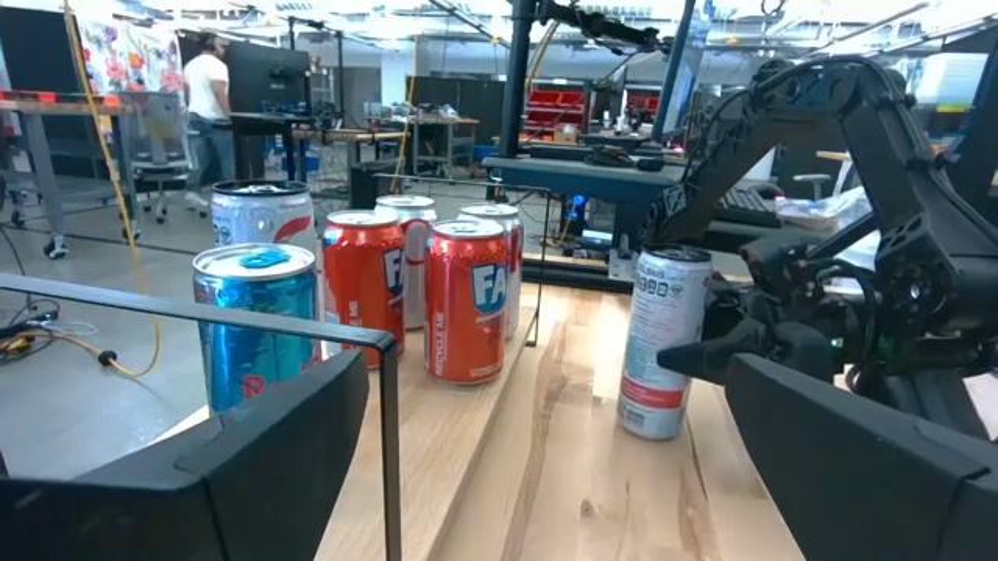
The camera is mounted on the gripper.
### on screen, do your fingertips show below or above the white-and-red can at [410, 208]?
Below.

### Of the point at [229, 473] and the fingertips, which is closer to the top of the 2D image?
The fingertips.

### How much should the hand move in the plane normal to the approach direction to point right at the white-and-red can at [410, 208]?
Left by 3.7in; down by 1.3in.

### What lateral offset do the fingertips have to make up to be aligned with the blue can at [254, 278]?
Left by 4.7in.

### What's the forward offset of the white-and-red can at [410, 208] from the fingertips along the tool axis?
13.8in.

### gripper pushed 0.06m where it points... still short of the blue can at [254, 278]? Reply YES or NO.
YES.

